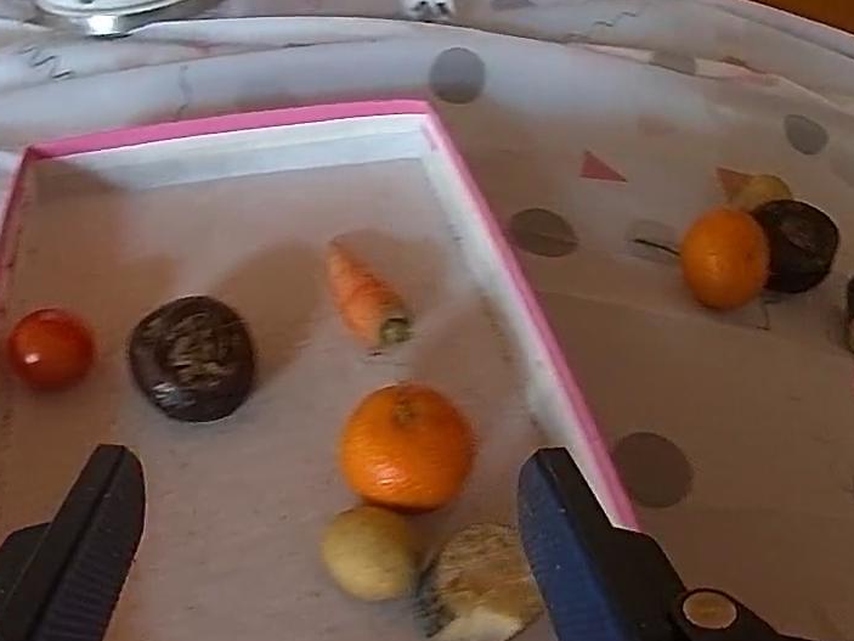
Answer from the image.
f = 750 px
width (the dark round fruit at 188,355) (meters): 0.042
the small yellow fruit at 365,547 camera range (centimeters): 19.1
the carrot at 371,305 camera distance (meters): 0.259
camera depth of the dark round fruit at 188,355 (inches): 9.3
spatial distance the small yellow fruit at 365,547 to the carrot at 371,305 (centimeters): 9.2
